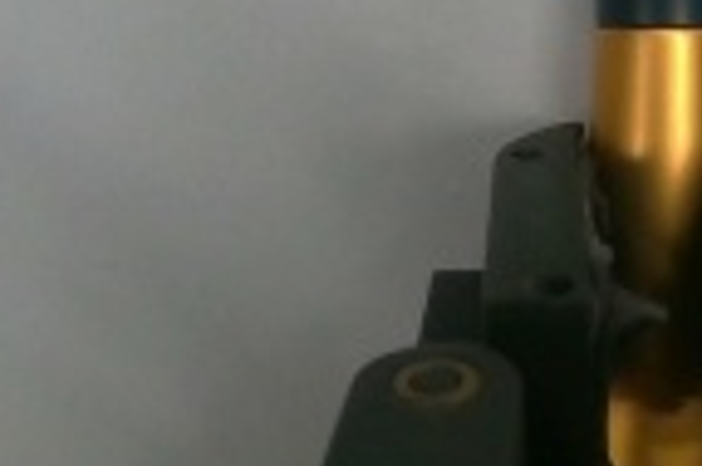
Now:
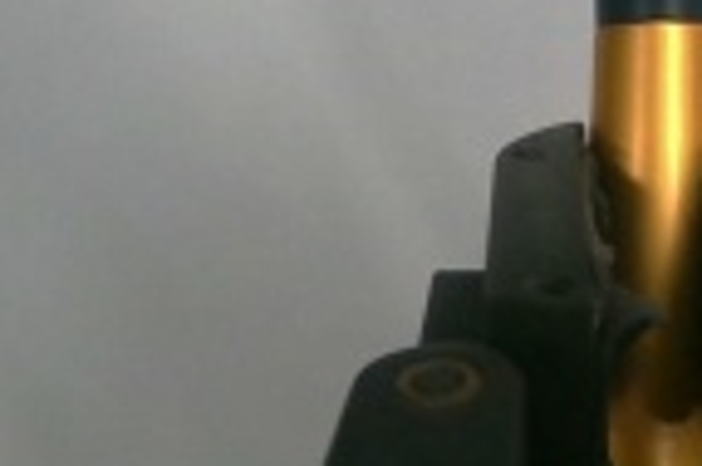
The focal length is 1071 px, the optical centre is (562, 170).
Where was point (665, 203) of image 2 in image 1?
moved
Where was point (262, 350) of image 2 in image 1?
out of view
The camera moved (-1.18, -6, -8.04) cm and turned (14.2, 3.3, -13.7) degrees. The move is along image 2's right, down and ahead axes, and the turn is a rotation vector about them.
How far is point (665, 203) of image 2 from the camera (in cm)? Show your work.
In image 1: it moved, so can't triangulate
Estimated depth ≈ 9.2 cm
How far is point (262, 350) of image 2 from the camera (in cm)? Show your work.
In image 1: out of view, so can't triangulate
Estimated depth ≈ 19.0 cm
